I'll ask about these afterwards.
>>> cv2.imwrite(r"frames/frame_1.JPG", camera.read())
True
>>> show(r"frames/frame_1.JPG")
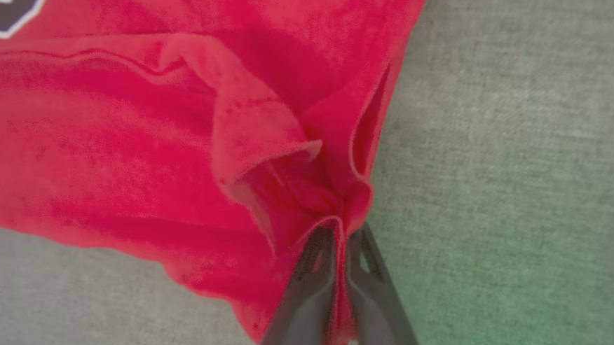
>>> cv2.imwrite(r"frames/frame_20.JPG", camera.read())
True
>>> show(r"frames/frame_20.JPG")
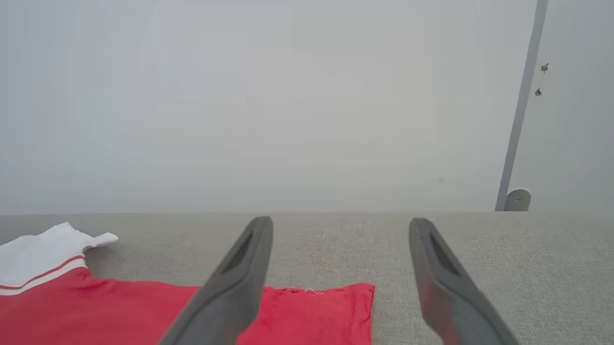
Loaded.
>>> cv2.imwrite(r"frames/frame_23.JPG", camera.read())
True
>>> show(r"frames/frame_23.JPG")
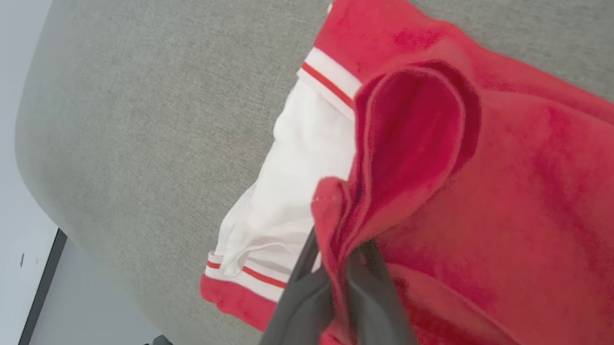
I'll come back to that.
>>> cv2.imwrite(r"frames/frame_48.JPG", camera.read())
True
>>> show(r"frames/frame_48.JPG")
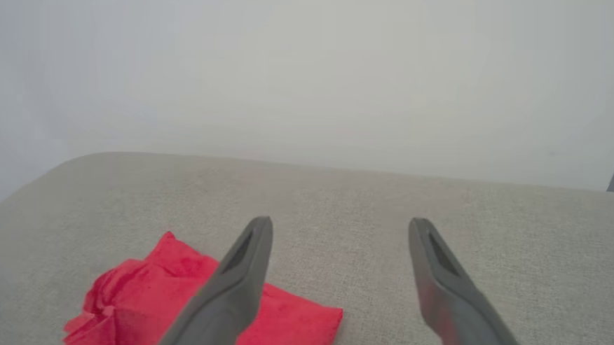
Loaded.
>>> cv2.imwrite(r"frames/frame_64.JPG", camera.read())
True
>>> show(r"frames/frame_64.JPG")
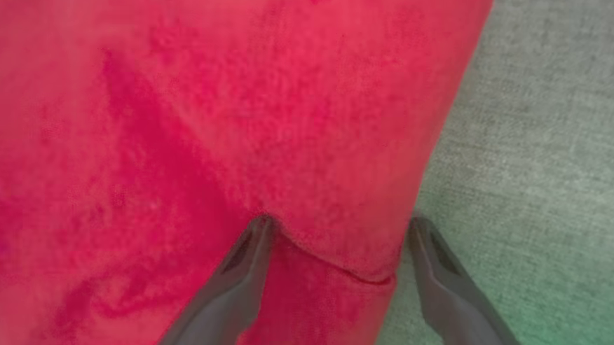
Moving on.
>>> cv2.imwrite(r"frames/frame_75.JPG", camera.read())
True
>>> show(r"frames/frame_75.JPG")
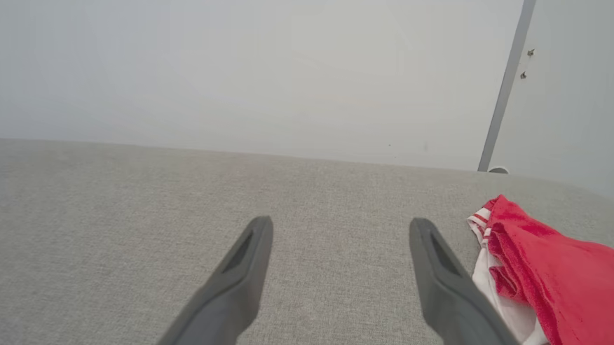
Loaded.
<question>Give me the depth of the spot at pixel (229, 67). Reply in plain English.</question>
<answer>The spot at pixel (229, 67) appears at a camera distance of 58.0 cm.</answer>
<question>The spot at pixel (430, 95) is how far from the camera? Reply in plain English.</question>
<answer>The z-distance from the camera to the spot at pixel (430, 95) is 54.8 cm.</answer>
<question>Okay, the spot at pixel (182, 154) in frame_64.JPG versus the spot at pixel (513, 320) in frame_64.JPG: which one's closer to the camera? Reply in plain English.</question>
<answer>The nearer to the camera, of the spot at pixel (182, 154) in frame_64.JPG and the spot at pixel (513, 320) in frame_64.JPG, is the spot at pixel (513, 320) in frame_64.JPG.</answer>
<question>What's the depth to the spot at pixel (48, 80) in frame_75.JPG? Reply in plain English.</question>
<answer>From the lens, the spot at pixel (48, 80) in frame_75.JPG is about 63.8 cm away.</answer>
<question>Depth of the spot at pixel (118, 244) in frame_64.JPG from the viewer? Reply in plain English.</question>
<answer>From where the picture was taken, the spot at pixel (118, 244) in frame_64.JPG is about 12.2 cm away.</answer>
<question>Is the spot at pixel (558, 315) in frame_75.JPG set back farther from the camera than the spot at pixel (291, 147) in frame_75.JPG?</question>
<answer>No.</answer>
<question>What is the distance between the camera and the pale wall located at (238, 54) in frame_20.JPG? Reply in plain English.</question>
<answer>The z-distance from the camera to the pale wall located at (238, 54) in frame_20.JPG is 49.3 cm.</answer>
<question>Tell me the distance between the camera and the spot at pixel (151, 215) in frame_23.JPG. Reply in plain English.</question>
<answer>The camera sees the spot at pixel (151, 215) in frame_23.JPG at a depth of 27.6 cm.</answer>
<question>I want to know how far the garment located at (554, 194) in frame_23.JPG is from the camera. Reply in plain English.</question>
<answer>The picture puts the garment located at (554, 194) in frame_23.JPG at a depth of 12.5 cm.</answer>
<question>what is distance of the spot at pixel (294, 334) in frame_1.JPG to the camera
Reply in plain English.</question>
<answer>The distance between the camera and the spot at pixel (294, 334) in frame_1.JPG comes out to 6.3 cm.</answer>
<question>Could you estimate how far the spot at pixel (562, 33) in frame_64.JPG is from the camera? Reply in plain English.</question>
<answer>The spot at pixel (562, 33) in frame_64.JPG appears at a camera distance of 7.8 cm.</answer>
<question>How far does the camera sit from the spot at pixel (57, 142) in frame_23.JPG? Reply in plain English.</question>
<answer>The depth of the spot at pixel (57, 142) in frame_23.JPG is 37.3 cm.</answer>
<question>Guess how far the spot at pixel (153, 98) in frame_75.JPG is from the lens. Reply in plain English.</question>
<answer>From the lens, the spot at pixel (153, 98) in frame_75.JPG is about 62.6 cm away.</answer>
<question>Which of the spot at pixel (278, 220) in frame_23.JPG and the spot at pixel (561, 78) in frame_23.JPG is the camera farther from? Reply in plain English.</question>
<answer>Of the pair the spot at pixel (278, 220) in frame_23.JPG and the spot at pixel (561, 78) in frame_23.JPG, the one farther out is the spot at pixel (278, 220) in frame_23.JPG.</answer>
